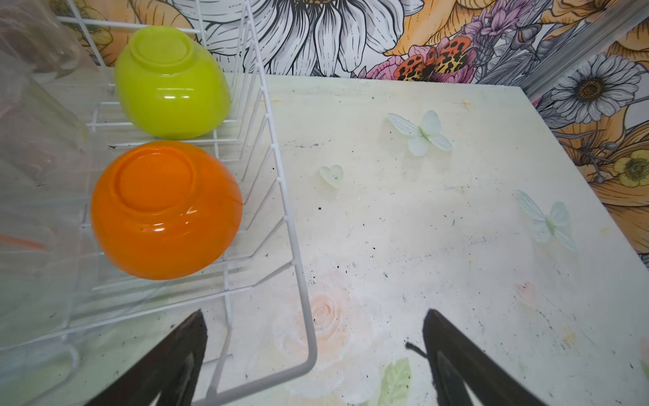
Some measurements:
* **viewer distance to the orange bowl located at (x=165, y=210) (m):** 0.16
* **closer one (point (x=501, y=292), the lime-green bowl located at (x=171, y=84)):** lime-green bowl located at (x=171, y=84)
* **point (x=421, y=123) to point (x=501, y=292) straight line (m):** 0.26
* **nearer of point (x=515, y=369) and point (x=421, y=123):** point (x=515, y=369)
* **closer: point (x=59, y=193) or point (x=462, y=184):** point (x=59, y=193)
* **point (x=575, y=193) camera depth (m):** 0.41
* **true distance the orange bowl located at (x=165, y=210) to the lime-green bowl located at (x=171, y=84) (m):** 0.12
